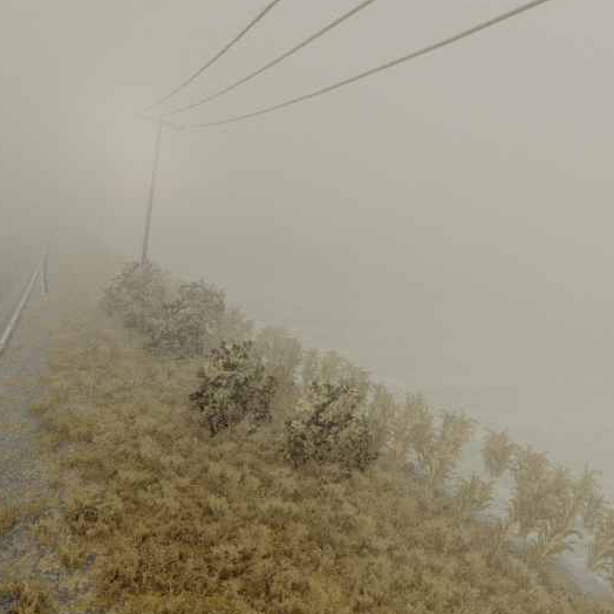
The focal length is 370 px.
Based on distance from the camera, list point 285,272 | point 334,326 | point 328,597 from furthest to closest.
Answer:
point 285,272
point 334,326
point 328,597

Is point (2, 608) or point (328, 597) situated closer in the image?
point (2, 608)

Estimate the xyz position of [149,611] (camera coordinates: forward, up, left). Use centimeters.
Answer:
(594, -523, 271)

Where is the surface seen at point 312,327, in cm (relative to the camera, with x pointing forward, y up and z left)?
(3158, -188, -34)

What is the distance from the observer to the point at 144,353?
17835 millimetres

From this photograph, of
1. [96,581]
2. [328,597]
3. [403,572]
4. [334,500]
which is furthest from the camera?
[334,500]

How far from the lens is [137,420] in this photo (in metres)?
11.4

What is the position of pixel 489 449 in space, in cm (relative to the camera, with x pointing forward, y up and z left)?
(1394, -531, -665)

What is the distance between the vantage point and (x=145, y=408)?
515 inches

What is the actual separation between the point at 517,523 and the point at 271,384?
343 inches

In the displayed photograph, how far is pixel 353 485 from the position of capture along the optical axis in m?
11.2

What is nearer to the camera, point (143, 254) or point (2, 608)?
point (2, 608)

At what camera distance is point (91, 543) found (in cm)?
723

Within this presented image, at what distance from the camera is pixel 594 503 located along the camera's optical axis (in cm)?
1158

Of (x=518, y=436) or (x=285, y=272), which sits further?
(x=285, y=272)

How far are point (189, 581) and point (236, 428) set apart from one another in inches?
222

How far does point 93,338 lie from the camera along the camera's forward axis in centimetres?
1758

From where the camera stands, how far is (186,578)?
6.85m
